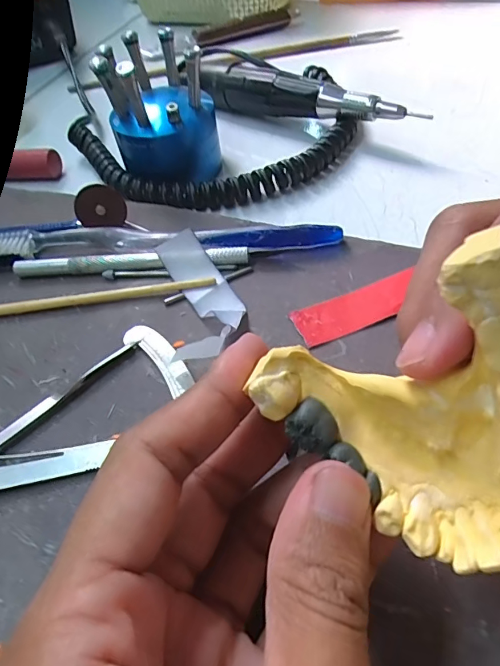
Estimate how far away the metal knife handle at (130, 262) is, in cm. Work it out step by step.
Edges: (13, 270), (248, 255)
True size ~ 11.4 cm
Size in the image = sqrt((248 - 13)**2 + (270 - 255)**2) = 235 px
Focal length ~ 440 px
Depth = focal length * true size / size in the image = 440 * 11.4 / 235 = 21.3 cm
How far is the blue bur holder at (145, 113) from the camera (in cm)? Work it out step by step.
Edges: (133, 31), (178, 182)
True size ~ 8.8 cm
Size in the image = sqrt((178 - 133)**2 + (182 - 31)**2) = 158 px
Depth = focal length * true size / size in the image = 440 * 8.8 / 158 = 24.5 cm
